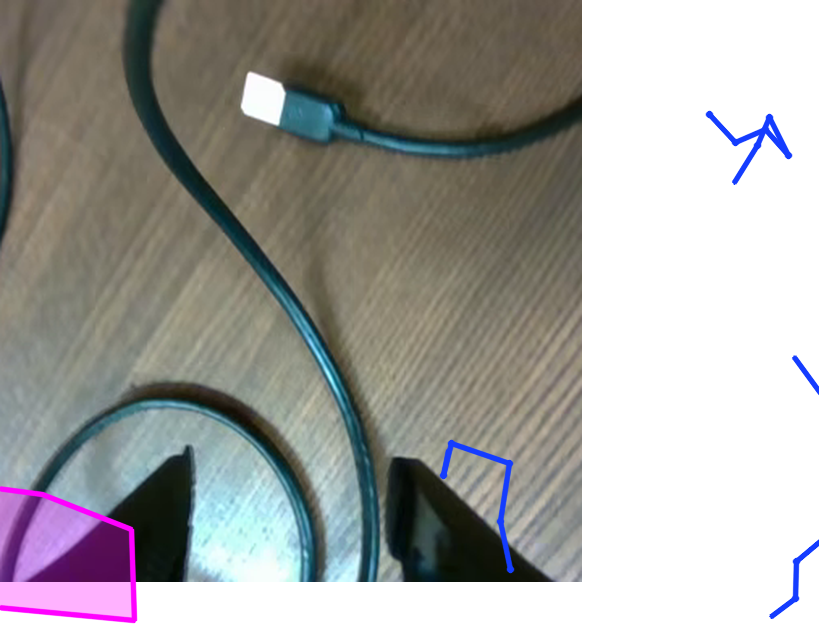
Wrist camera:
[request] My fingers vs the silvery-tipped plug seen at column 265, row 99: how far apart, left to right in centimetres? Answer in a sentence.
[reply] The lateral offset of the silvery-tipped plug seen at column 265, row 99 from the gripper fingertips is 1.1 centimetres left.
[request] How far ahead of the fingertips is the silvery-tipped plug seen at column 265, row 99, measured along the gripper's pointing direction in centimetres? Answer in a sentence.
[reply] The forward distance from the fingertips along the gripper's axis to the silvery-tipped plug seen at column 265, row 99 is 11.4 centimetres.
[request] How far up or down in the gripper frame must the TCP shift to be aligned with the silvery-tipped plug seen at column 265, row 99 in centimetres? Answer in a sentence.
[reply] Seen from the wrist camera, the silvery-tipped plug seen at column 265, row 99 sits off the gripper axis vertically, at 5.6 centimetres up.
